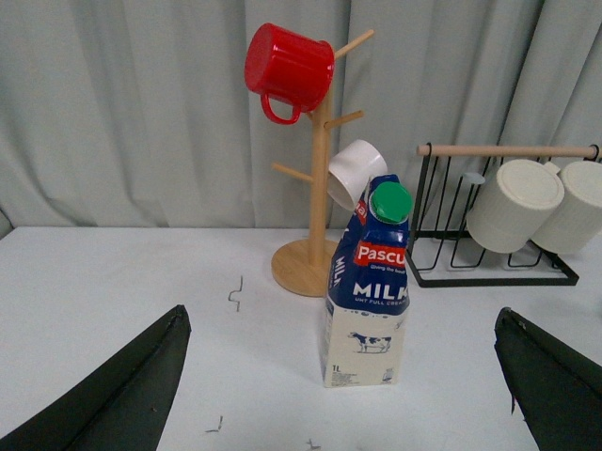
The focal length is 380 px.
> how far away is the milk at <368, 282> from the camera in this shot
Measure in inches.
11.5 in
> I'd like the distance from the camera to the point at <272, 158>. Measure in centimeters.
53.6 cm
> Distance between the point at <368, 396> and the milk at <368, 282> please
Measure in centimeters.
14.6 cm
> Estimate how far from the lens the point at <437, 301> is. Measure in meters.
0.489 m
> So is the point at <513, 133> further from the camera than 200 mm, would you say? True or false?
true
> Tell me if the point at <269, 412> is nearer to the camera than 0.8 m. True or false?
true
